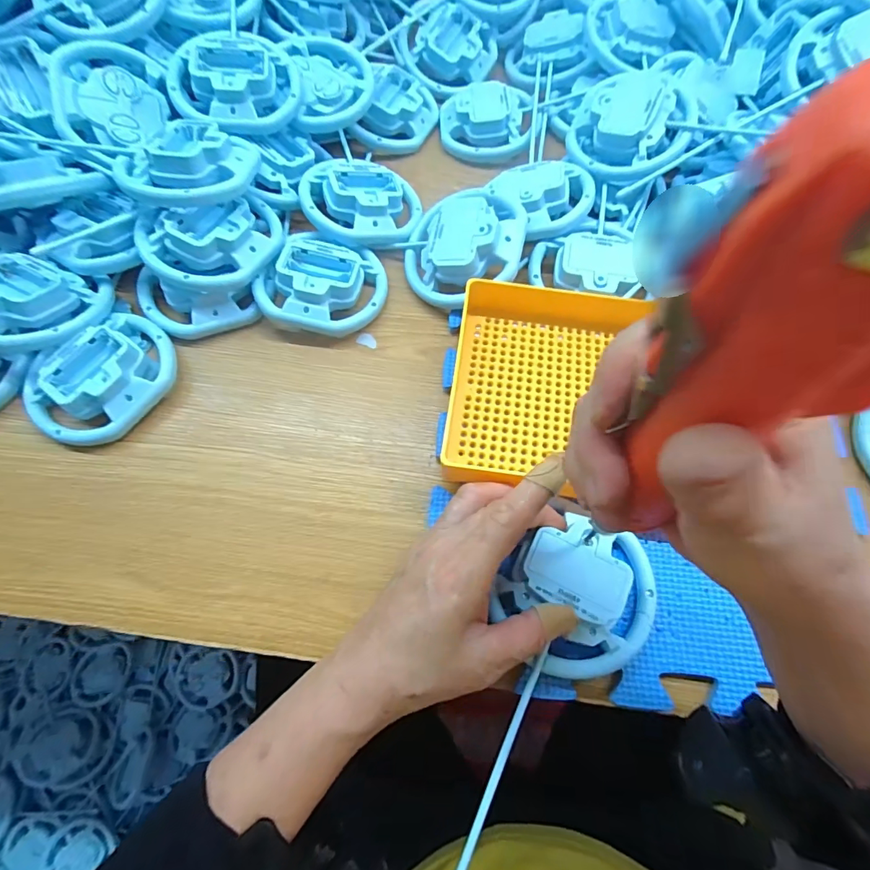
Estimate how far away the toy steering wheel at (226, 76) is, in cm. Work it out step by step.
Opposite edges: (166, 83), (301, 83)
Actual span ≈ 11.4 cm
Span in the image = 301 - 166 = 135 px
Focal length ≈ 470 px
Depth = focal length * actual span / span in the image = 470 * 11.4 / 135 = 39.7 cm
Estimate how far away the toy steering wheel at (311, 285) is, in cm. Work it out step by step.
Opposite edges: (251, 286), (387, 286)
Actual span ≈ 10.8 cm
Span in the image = 387 - 251 = 136 px
Depth = focal length * actual span / span in the image = 470 * 10.8 / 136 = 37.3 cm
